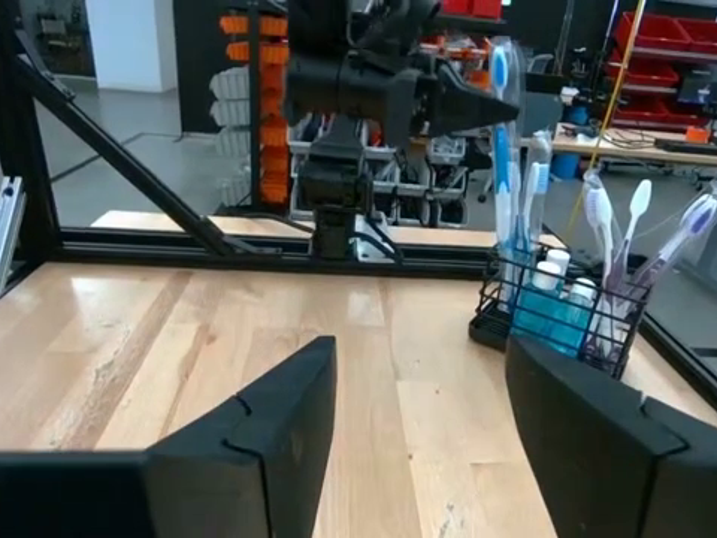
After a 150 mm push forward along its pointing axis, is the end effector still shy of the blue-and-white toothbrush at (502, 150)?
Yes

Aligning with the blue-and-white toothbrush at (502, 150). Lateral correction? Vertical correction? No need to be exact.
106 mm to the right / 5 mm up

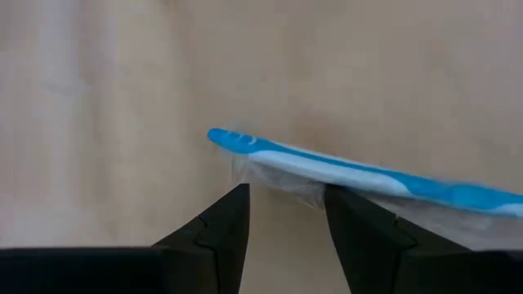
Aligning with the blue toothbrush at (351, 173). Lateral correction? Vertical correction? No need to be exact.
22 mm to the right / 13 mm up

